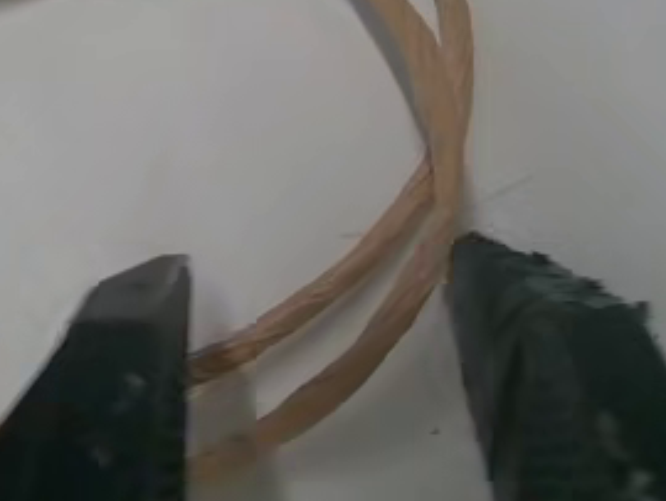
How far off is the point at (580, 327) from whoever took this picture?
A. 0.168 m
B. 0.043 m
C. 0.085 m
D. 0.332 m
C
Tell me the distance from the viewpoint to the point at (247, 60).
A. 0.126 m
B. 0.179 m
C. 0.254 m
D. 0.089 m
A
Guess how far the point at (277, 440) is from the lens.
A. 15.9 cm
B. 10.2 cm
B
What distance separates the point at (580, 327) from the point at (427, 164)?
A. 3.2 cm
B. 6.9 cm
A
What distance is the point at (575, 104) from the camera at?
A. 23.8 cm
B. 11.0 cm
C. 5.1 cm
B
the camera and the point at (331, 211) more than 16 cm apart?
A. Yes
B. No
B
